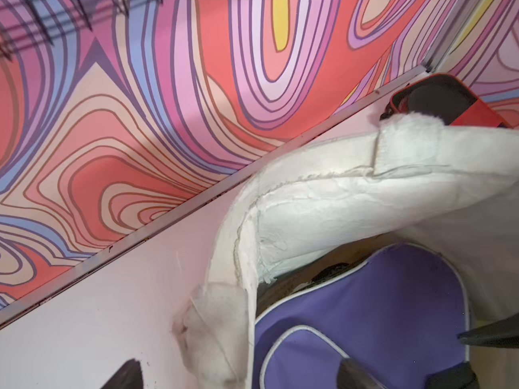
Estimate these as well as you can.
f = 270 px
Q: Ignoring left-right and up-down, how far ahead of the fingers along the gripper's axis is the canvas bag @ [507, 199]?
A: 0.108 metres
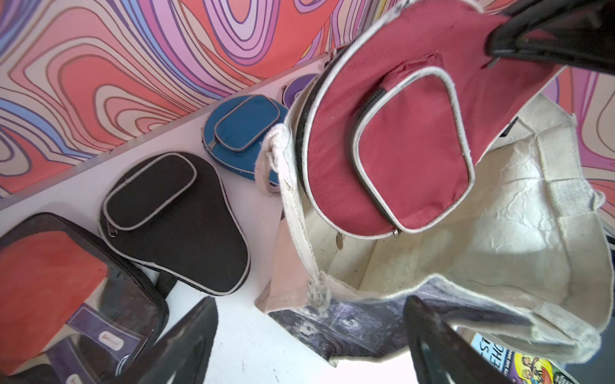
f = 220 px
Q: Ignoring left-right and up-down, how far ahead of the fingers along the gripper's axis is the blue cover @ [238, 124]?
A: 0.403 metres
